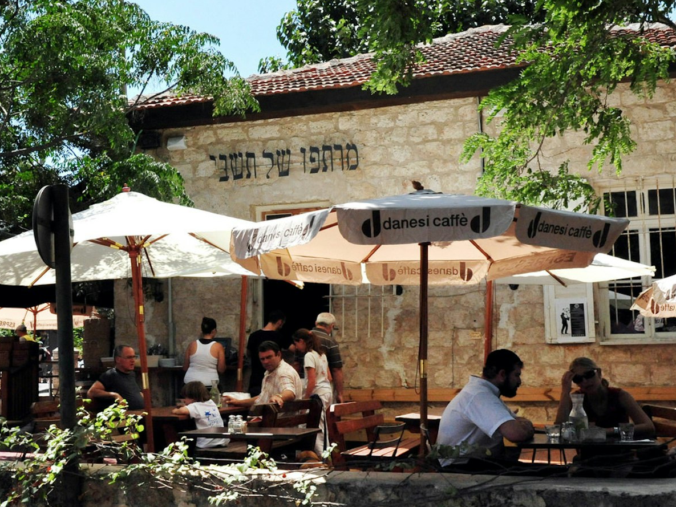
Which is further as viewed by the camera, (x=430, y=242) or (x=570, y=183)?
(x=570, y=183)

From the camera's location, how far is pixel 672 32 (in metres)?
11.0

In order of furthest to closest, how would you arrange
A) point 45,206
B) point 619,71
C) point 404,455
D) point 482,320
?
point 482,320 > point 619,71 > point 404,455 > point 45,206

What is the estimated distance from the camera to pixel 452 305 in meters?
10.8

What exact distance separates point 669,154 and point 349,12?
14160mm

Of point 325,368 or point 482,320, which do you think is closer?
point 325,368

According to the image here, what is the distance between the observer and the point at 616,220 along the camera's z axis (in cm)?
570

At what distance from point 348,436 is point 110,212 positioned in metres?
3.02

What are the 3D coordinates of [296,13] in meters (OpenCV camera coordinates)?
(-1.09, -6.34, 24.26)

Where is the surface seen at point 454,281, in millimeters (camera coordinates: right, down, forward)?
(969, 233, 7703)

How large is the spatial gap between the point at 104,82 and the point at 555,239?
707 centimetres

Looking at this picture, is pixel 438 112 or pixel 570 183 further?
pixel 438 112

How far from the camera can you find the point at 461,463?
472 centimetres

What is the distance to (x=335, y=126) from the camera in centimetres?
1154

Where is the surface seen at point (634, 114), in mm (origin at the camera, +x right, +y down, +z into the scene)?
(3357, -1577, 10530)

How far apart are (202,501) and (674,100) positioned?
25.7ft

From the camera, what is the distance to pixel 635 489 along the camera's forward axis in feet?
13.4

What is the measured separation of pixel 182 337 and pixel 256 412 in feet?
16.3

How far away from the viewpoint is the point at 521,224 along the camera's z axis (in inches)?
205

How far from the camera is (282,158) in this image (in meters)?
11.7

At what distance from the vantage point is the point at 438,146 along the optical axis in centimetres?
1112

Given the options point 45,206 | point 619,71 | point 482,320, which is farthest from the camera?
point 482,320

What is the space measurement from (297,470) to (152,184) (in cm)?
656
